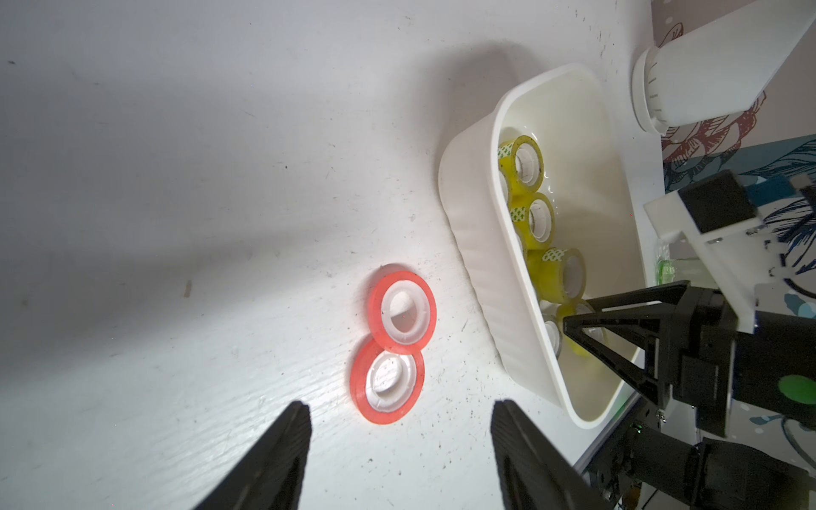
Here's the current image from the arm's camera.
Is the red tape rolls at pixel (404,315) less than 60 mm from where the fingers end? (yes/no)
No.

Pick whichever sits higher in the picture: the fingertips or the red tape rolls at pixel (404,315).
The red tape rolls at pixel (404,315).

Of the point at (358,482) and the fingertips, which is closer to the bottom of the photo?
The point at (358,482).

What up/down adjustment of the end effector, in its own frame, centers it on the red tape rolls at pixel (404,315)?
Down 41 mm.

